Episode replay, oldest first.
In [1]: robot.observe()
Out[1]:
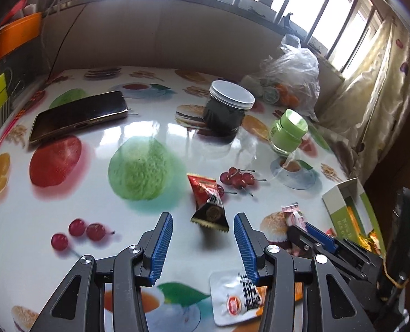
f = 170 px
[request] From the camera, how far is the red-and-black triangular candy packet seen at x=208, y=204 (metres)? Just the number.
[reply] 0.146
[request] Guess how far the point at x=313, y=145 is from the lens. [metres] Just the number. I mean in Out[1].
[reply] 0.343
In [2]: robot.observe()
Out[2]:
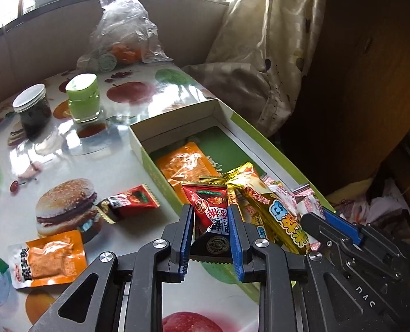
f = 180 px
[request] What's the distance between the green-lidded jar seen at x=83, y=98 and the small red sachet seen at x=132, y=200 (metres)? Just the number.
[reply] 0.171
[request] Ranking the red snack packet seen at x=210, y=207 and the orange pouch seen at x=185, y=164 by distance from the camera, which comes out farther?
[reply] orange pouch
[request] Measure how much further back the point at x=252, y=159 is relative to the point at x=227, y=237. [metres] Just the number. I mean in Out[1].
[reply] 0.083
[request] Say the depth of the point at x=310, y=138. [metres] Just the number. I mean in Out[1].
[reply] 0.362
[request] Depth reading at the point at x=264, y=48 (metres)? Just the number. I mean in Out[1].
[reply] 0.396
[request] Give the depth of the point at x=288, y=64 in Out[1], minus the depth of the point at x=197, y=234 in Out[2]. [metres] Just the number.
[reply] 0.210
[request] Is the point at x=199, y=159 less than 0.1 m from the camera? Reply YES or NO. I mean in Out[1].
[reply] NO.
